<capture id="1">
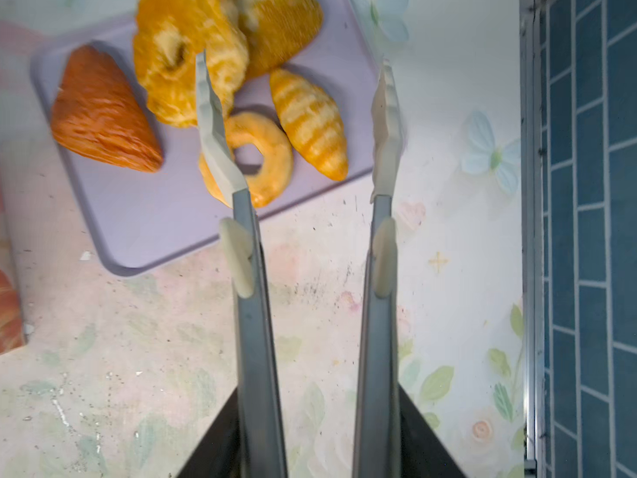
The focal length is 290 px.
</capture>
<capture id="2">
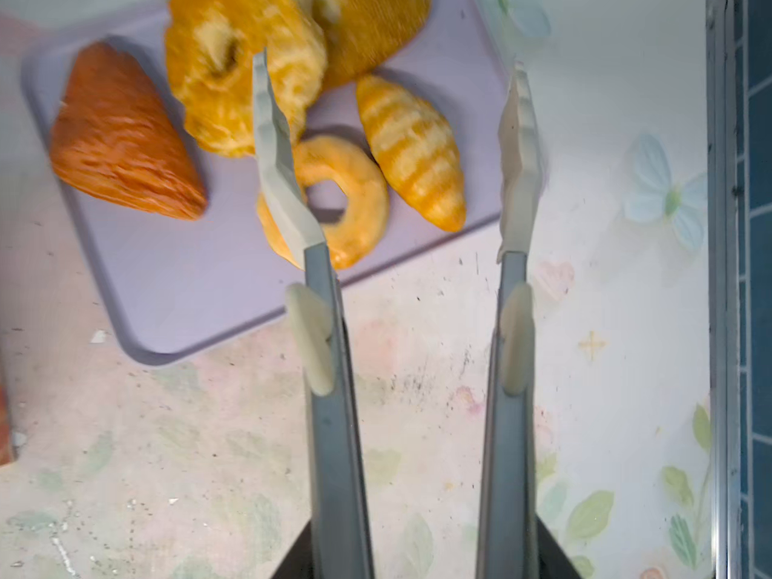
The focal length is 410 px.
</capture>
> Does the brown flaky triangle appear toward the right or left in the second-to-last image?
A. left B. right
A
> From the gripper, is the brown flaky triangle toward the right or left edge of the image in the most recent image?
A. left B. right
A
